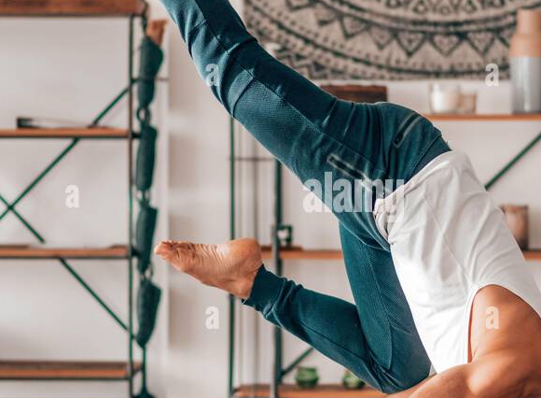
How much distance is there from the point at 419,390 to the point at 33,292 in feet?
9.37

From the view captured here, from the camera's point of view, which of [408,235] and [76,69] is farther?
[76,69]

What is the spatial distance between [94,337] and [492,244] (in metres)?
2.79

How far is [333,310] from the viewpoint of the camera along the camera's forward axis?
3.18m

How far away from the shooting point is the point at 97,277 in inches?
206

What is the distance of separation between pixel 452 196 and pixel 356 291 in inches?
18.2

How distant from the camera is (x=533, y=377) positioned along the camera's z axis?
269 cm

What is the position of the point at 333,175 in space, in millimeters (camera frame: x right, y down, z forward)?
(151, -57, 2862)

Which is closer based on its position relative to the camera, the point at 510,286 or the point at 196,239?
the point at 510,286

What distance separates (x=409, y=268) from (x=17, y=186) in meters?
2.80

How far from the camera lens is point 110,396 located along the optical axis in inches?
206

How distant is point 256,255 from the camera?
3183mm

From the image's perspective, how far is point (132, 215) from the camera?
201 inches

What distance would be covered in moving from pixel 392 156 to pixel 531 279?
0.45 meters

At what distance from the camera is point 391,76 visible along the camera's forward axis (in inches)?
197

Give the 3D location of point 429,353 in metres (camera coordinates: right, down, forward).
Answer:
(0.40, 0.39, 2.96)

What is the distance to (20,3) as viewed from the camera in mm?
4781

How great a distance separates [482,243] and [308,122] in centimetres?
50

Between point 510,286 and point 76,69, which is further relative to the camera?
point 76,69

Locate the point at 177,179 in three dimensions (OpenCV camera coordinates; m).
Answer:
(-0.39, -0.08, 5.08)

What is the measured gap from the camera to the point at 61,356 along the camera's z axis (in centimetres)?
522
